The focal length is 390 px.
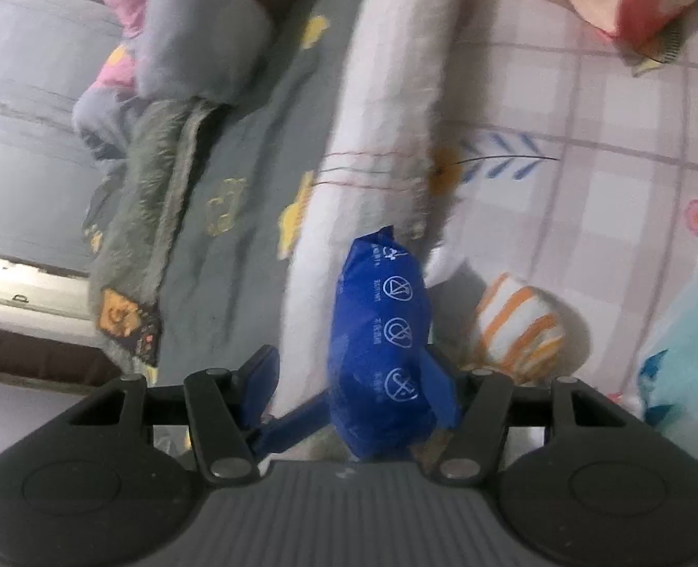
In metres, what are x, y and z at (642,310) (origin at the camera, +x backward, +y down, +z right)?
(-0.164, 0.017, 0.157)

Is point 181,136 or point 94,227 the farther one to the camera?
point 94,227

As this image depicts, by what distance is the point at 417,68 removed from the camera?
227 mm

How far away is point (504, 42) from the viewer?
234 millimetres

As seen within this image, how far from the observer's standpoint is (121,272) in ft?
1.69

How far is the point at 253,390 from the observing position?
0.10m

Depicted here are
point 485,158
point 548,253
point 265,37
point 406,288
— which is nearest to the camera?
point 406,288

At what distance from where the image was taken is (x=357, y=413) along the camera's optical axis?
0.489 ft

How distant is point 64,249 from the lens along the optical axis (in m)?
2.02

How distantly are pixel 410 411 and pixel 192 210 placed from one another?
0.43m

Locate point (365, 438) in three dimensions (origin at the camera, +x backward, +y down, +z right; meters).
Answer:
(-0.146, 0.062, 0.006)

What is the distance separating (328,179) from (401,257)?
4.19 inches

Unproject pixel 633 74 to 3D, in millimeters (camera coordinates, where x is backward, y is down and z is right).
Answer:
(-170, -130, 182)

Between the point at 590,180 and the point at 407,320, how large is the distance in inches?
5.63

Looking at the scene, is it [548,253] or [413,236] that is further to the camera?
[413,236]

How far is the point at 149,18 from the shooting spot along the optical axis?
350 mm

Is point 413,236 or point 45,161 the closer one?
point 413,236

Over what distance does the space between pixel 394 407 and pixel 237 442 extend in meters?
0.09

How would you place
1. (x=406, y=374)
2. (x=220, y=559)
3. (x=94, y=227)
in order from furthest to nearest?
(x=94, y=227) → (x=406, y=374) → (x=220, y=559)

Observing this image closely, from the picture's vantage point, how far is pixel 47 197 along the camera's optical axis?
1861mm

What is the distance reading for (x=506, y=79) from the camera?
0.765 ft

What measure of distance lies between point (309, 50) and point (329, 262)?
257 millimetres

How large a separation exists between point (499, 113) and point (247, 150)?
28.4cm
